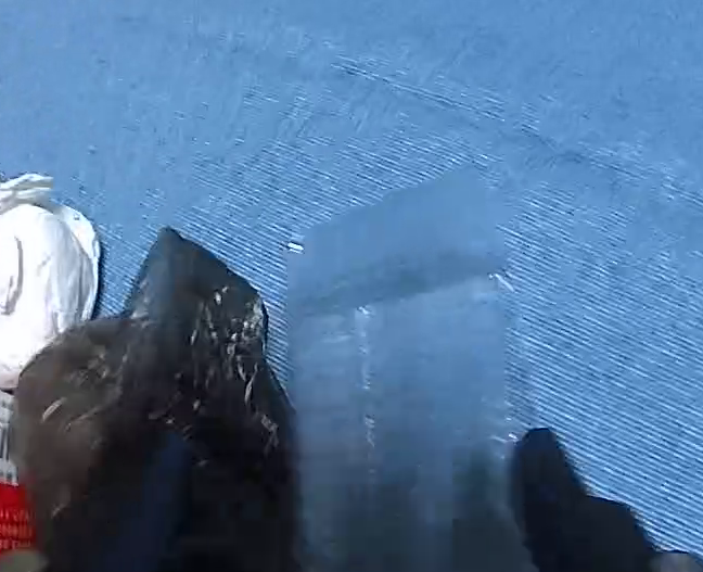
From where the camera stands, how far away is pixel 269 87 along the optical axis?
220 millimetres

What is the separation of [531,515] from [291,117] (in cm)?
15.4

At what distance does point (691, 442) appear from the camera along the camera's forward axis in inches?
5.64

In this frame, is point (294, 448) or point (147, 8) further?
point (147, 8)

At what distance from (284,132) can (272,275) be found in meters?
0.05

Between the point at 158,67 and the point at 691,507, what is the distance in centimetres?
23.0

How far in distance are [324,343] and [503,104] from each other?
9.1 cm

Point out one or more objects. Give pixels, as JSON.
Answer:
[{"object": "black crumpled bag", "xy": [169, 429]}, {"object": "clear plastic sheet", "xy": [408, 353]}]

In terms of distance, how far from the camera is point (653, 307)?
16.0 centimetres

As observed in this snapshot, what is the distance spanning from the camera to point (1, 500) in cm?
14.1

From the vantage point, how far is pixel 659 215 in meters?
0.17

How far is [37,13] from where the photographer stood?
11.08 inches

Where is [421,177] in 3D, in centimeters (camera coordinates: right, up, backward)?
(2.0, 3.1, -19.1)

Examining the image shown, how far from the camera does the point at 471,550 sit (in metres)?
0.15

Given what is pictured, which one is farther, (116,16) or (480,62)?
(116,16)

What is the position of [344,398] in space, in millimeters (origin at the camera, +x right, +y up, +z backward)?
(-2, -29, -169)

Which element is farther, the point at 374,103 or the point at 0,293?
the point at 374,103

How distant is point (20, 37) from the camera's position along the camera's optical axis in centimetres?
27.6
